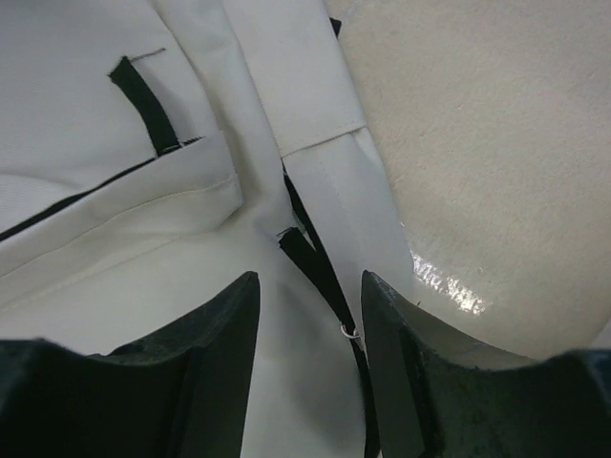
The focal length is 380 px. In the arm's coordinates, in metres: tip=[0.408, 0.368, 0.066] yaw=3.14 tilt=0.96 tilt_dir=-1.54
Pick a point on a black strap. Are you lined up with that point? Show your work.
Black strap: at (126, 76)
Going straight down, the gripper lands at: (311, 278)
Offset right in the picture ≈ -0.078 m
Offset up in the picture ≈ 0.086 m
Picture right, in the arm's axes = (cos(yaw), sin(yaw)) = (cos(3.14), sin(3.14)) = (-1.000, 0.002)
Picture up, in the arm's axes = (-sin(yaw), cos(yaw)) = (-0.002, -1.000)
Move = offset right × picture right + offset up × picture up = -0.078 × (-1.000, 0.002) + 0.086 × (-0.002, -1.000) = (0.078, -0.086) m
Goal = tip + move = (0.408, 0.368) + (0.078, -0.086) = (0.486, 0.282) m
Length of the move = √(0.078² + (-0.086)²) = 0.116 m
Lined up (within 0.02 m)? 0.116 ≥ 0.02, so no
